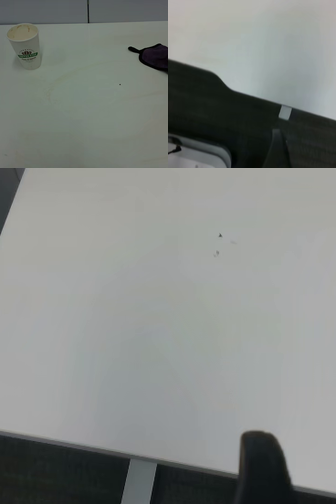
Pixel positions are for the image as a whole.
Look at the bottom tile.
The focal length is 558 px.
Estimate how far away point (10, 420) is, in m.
0.49
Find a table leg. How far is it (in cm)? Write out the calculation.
Position in the image: (138, 497)
Edge pixels: (121, 497), (150, 503)
Size in the image = √((150 − 121)² + (503 − 497)²) = 30 px
True size ≈ 7.2 cm
Depth = focal length × true size / size in the image = 558 × 7.2 / 30 = 133.9 cm
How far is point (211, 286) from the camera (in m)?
0.54
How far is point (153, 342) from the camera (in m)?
0.52
